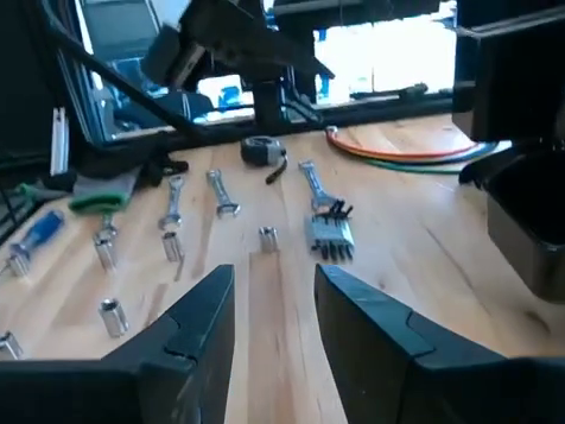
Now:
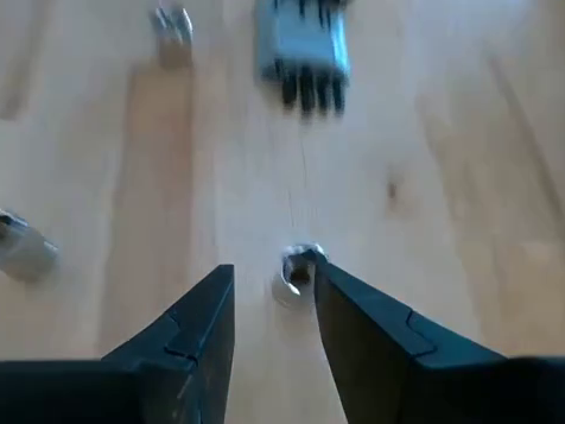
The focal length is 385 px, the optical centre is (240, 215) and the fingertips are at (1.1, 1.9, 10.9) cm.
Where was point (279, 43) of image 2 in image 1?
[316, 234]
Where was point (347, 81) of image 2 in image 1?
[352, 246]
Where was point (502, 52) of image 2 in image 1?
[433, 227]
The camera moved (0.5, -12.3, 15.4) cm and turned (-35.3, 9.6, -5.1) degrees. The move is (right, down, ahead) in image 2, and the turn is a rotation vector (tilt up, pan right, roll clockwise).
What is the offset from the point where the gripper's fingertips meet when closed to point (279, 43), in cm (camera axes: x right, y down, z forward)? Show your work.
In image 1: (316, 234)
Lens distortion: small
With the camera's turn undone = (316, 234) rotated by (35.3, -9.6, 5.1) degrees = (266, -22)
Parallax in y = -22 - 43 = -65 px
Pixels from centre = -22 - 215 = -237 px
Depth = (focal length * move down - pixels from centre * move ahead) / parallax = (385 * (-12.3) - (-237) * 15.4) / (-65) = (-4735.5 - (-3649.8)) / (-65) = -1085.7 / (-65) = 16.7 cm
Right of the camera = (x - centre x) * depth / focal length = (279 - 240) * 16.7 / 385 = 1.7 cm
Down from the camera = (y - centre y) * depth / focal length = (43 - 215) * 16.7 / 385 = -7.5 cm
From the fingertips = (right, down, depth) - fingertips = (1.7, -7.5, 16.7) - (1.1, 1.9, 10.9) = (0.6, -9.4, 5.8) cm
Between the fingers? no
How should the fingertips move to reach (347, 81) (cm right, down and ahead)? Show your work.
In image 1: (352, 246)
Lens distortion: small
With the camera's turn undone = (352, 246) rotated by (35.3, -9.6, 5.1) degrees = (302, -1)
Parallax in y = -1 - 81 = -82 px
Pixels from centre = -1 - 215 = -216 px
Depth = (focal length * move down - pixels from centre * move ahead) / parallax = (385 * (-12.3) - (-216) * 15.4) / (-82) = (-4735.5 - (-3326.4)) / (-82) = -1409.1 / (-82) = 17.2 cm
Right of the camera = (x - centre x) * depth / focal length = (347 - 240) * 17.2 / 385 = 4.8 cm
Down from the camera = (y - centre y) * depth / focal length = (81 - 215) * 17.2 / 385 = -6.0 cm
From the fingertips = (right, down, depth) - fingertips = (4.8, -6.0, 17.2) - (1.1, 1.9, 10.9) = (3.7, -7.9, 6.3) cm
Between the fingers? no
